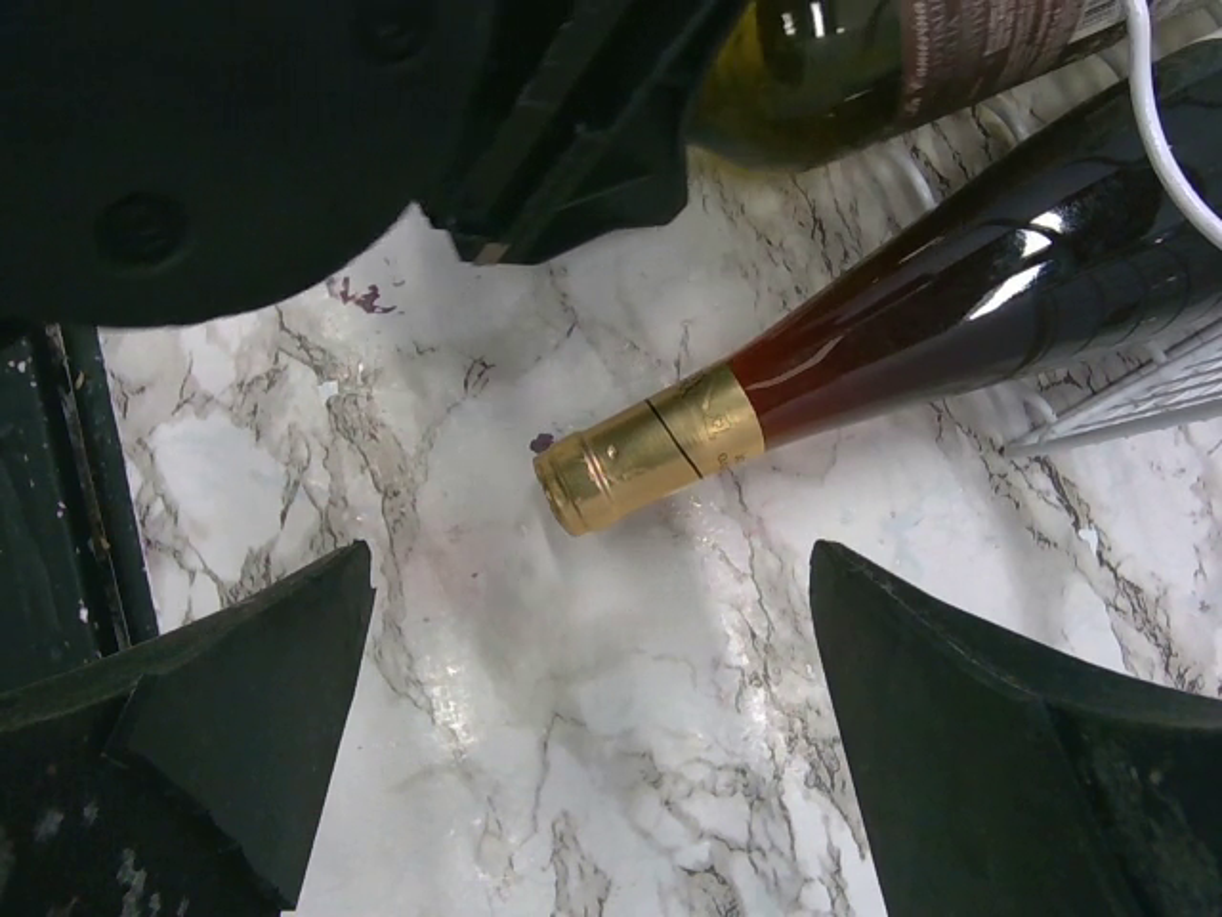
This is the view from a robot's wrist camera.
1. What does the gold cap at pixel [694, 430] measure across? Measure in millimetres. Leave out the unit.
27
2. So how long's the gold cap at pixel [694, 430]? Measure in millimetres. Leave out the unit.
62
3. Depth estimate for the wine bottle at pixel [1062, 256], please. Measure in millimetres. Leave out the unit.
199
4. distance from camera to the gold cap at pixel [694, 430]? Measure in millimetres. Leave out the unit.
208
